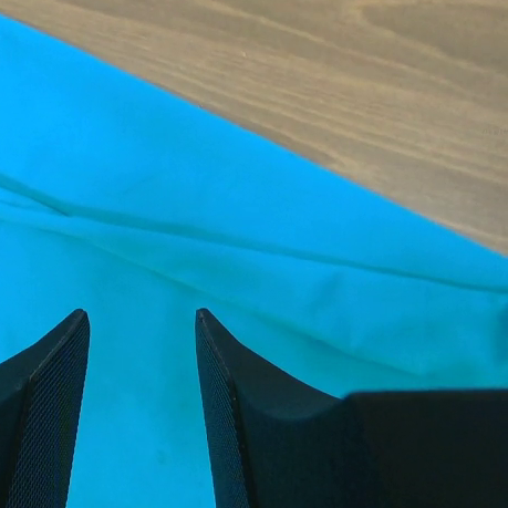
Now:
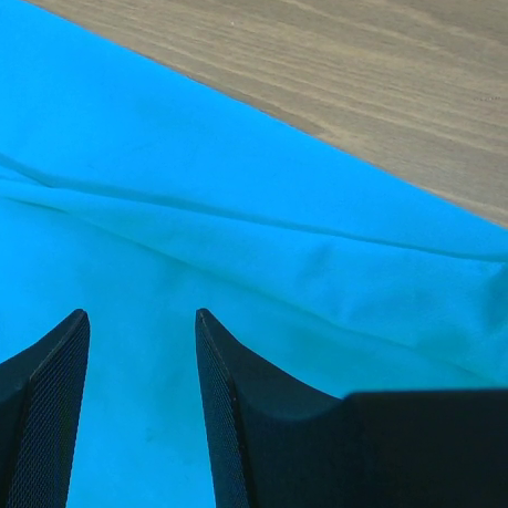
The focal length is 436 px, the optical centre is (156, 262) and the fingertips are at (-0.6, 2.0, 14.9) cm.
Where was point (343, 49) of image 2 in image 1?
[353, 81]
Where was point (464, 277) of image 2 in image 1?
[473, 308]
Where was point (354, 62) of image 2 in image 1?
[364, 94]
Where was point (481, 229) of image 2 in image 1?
[490, 260]
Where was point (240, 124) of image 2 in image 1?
[251, 153]
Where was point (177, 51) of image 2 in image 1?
[189, 80]
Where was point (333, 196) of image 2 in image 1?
[344, 226]
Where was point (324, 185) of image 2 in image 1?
[335, 215]
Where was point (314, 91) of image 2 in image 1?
[325, 121]
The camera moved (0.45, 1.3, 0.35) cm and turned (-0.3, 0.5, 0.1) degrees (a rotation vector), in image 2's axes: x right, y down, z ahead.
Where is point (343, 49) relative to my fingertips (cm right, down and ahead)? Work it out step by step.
Same point in image 1: (353, 81)
Lens distortion: small
Corrected for the turn = (353, 81) rotated by (0.3, -0.5, -0.1) degrees = (349, 79)
Parallax in y = 79 - 49 = 30 px
Pixels from centre = 79 - 262 = -183 px
Depth = (focal length × move down - pixels from centre × move ahead) / parallax = (436 × 1.3 - (-183) × 0.35) / 30 = (566.8 - (-64.05)) / 30 = 630.85 / 30 = 21.0 cm
Right of the camera ≈ 9.1 cm
Down from the camera ≈ -10.4 cm
Offset = (right, down, depth) - fingertips = (9.1, -10.4, 21.0) - (-0.6, 2.0, 14.9) = (9.7, -12.4, 6.1) cm
Is that point where the fingertips would close? no
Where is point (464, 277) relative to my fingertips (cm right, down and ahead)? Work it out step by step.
Same point in image 1: (473, 308)
Lens distortion: small
Corrected for the turn = (473, 308) rotated by (0.3, -0.5, -0.1) degrees = (467, 305)
Parallax in y = 305 - 277 = 28 px
Pixels from centre = 305 - 262 = 43 px
Depth = (focal length × move down - pixels from centre × move ahead) / parallax = (436 × 1.3 - 43 × 0.35) / 28 = (566.8 - 15.05) / 28 = 551.75 / 28 = 19.7 cm
Right of the camera ≈ 14.1 cm
Down from the camera ≈ 0.7 cm
Offset = (right, down, depth) - fingertips = (14.1, 0.7, 19.7) - (-0.6, 2.0, 14.9) = (14.7, -1.3, 4.8) cm
Is that point where the fingertips would close? no
